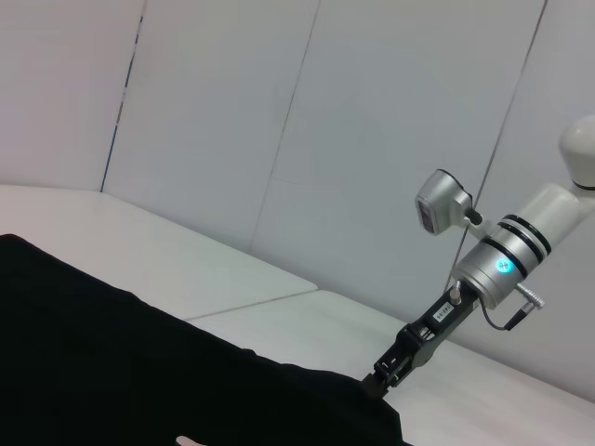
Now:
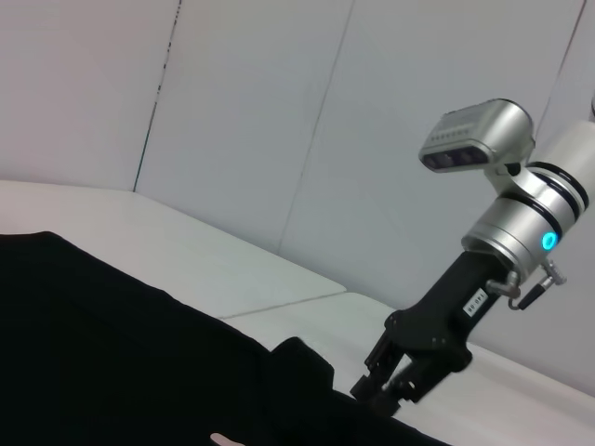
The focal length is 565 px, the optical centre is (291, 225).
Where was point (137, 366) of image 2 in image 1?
[103, 371]
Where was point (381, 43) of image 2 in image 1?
[349, 40]
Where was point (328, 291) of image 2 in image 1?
[300, 289]
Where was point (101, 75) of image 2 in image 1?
[65, 73]
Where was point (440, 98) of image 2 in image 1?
[408, 96]
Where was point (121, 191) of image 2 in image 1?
[87, 192]
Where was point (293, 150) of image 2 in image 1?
[263, 148]
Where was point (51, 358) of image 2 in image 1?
[14, 364]
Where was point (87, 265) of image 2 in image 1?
[52, 268]
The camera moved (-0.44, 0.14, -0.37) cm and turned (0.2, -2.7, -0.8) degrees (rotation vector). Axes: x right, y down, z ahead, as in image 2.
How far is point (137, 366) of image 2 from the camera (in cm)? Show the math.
Match in image 1: (103, 371)
Lens distortion: small
With the camera's turn undone = (103, 371) rotated by (-0.2, 2.7, 0.8) degrees = (130, 369)
Disparity in x = 130 - 137 = -7 px, too small to triangulate
Depth ~ 48.6 cm
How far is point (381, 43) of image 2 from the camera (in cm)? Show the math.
Match in image 1: (349, 40)
Lens distortion: small
With the camera's turn undone = (349, 40) rotated by (-0.2, 2.7, 0.8) degrees = (379, 42)
Disparity in x = 379 - 381 = -2 px, too small to triangulate
Depth ~ 91.1 cm
